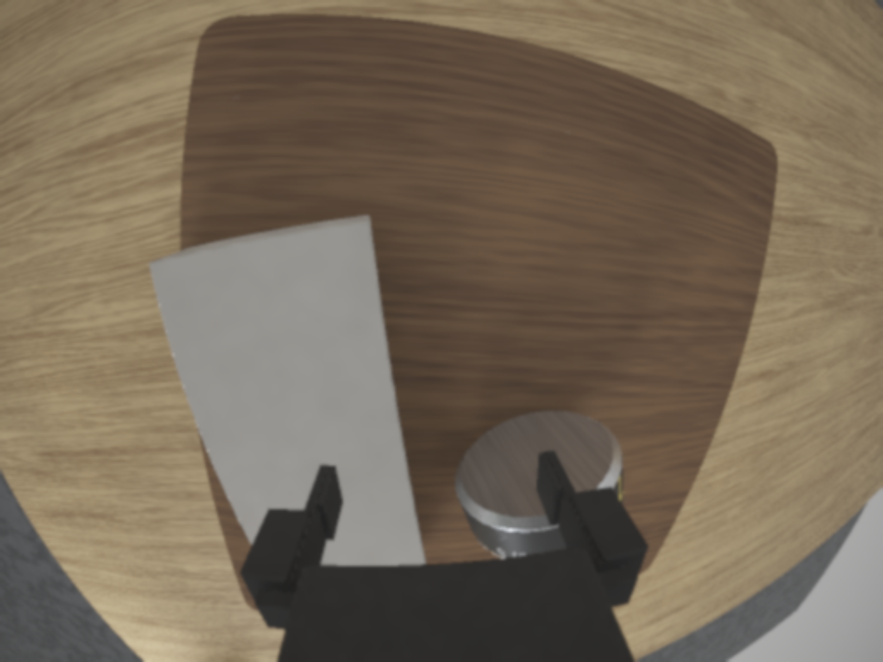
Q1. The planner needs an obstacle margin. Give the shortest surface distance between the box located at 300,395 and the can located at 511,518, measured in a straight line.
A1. roughly 21 millimetres

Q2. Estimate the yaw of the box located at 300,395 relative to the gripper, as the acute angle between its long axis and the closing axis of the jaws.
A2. roughly 87°

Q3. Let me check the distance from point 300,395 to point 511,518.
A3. roughly 102 millimetres

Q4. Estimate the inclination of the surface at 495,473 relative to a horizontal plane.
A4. roughly 90°

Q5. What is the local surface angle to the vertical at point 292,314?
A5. roughly 90°

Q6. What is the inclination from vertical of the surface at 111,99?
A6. roughly 90°

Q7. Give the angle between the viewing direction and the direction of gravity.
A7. roughly 21°

